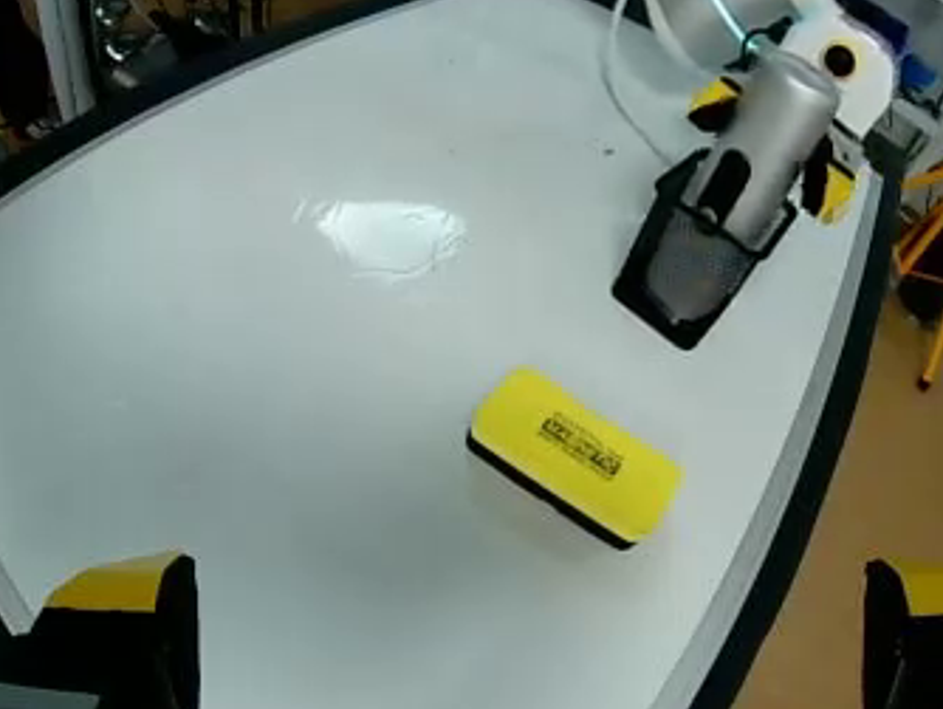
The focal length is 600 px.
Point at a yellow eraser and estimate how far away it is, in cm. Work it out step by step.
Pixel: (532, 430)
Endpoints: (486, 400), (661, 515)
Size in the image = √((661 − 486)² + (515 − 400)²) = 209 px
Real size ≈ 10.8 cm
Distance from the camera = focal length × real size / size in the image = 600 × 10.8 / 209 = 31.0 cm
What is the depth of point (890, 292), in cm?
180.1
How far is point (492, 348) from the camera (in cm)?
35.8
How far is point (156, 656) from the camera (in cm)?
6.3
